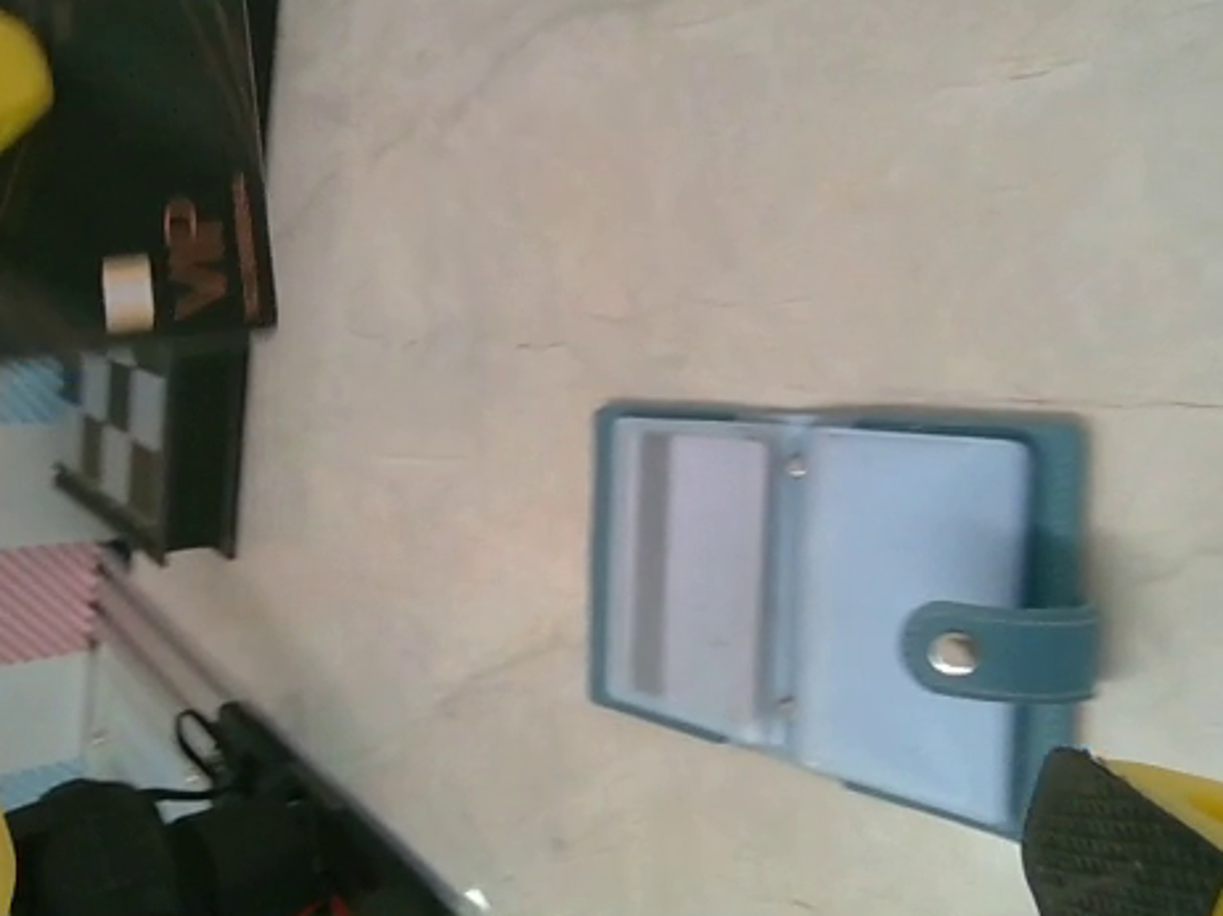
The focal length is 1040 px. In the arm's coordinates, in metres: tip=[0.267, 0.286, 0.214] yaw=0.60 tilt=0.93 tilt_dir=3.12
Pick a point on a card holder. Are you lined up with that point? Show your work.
Card holder: at (840, 591)
Going straight down, the gripper lands at: (1197, 596)
Error right in the picture: about -0.083 m
Error up in the picture: about -0.005 m
Picture right, in the arm's axes = (cos(yaw), sin(yaw)) = (cos(0.60), sin(0.60)) = (0.825, 0.565)
Picture up, in the arm's axes = (-sin(yaw), cos(yaw)) = (-0.565, 0.825)
Move = error right * picture right + error up * picture up = -0.083 * (0.825, 0.565) + (-0.005) * (-0.565, 0.825) = (-0.066, -0.051) m
New position = tip + move = (0.267, 0.286) + (-0.066, -0.051) = (0.201, 0.235) m
Length of the move = sqrt((-0.066)^2 + (-0.051)^2) = 0.083 m
Lined up (within 0.02 m)? 0.083 >= 0.02, so no
